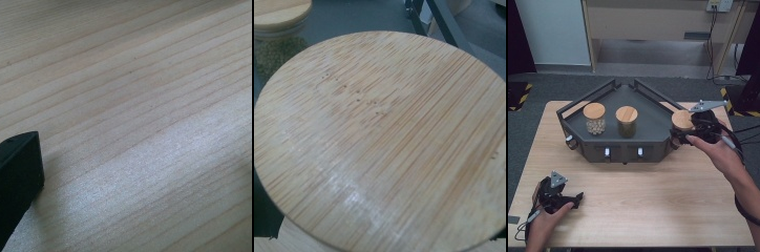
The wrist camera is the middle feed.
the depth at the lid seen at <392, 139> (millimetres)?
Estimated at 69 mm.
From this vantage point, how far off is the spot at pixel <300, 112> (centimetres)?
Maybe 7.2 cm.
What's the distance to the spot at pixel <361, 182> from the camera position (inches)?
Depth: 2.4 in.
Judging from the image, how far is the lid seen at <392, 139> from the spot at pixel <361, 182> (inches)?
Looks like 0.6 in.
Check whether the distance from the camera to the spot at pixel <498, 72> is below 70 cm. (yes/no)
No
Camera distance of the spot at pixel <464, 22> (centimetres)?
Depth: 171.5 cm.
